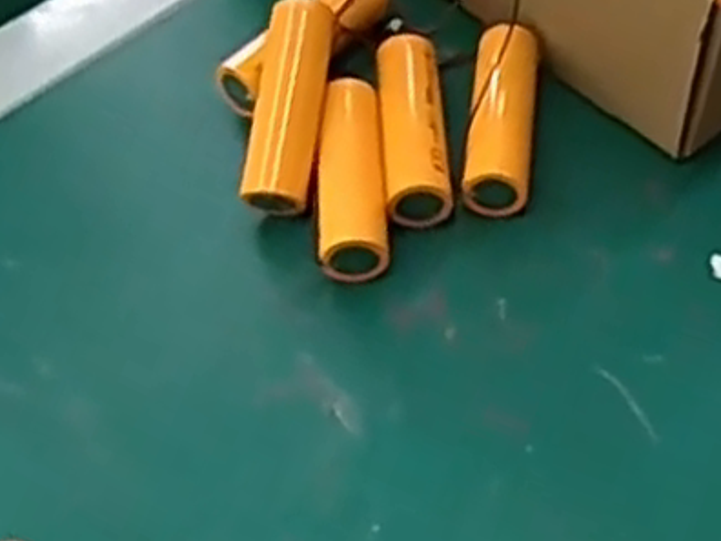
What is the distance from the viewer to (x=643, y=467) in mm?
352

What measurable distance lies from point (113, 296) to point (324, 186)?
76 mm

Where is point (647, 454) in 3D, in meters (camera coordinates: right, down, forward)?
(0.083, 0.053, 0.354)

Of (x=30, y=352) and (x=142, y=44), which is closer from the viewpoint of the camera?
(x=30, y=352)

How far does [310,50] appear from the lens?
418mm

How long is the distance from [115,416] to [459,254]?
0.393 feet

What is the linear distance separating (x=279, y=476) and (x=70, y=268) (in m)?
0.104

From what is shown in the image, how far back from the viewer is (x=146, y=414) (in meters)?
0.372

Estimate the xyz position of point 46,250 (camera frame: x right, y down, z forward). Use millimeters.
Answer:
(-102, -7, 409)

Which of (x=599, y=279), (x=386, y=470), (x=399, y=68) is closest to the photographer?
(x=386, y=470)

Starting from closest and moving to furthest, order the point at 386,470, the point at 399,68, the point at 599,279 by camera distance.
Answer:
the point at 386,470 → the point at 599,279 → the point at 399,68

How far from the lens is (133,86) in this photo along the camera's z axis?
451 millimetres

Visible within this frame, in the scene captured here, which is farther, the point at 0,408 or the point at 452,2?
the point at 452,2

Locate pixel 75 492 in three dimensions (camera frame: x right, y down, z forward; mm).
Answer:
(-81, 63, 356)

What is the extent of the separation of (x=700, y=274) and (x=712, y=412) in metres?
0.051

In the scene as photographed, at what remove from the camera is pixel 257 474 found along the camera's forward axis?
357 millimetres

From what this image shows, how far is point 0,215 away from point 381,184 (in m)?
0.127

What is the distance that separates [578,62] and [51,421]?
0.208 m

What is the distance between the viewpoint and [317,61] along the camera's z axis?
419 mm

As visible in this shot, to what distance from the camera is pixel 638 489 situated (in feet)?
1.144

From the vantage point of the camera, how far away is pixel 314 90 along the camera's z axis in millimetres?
416

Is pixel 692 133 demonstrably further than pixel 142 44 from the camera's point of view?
No

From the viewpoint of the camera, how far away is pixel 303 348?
384 millimetres
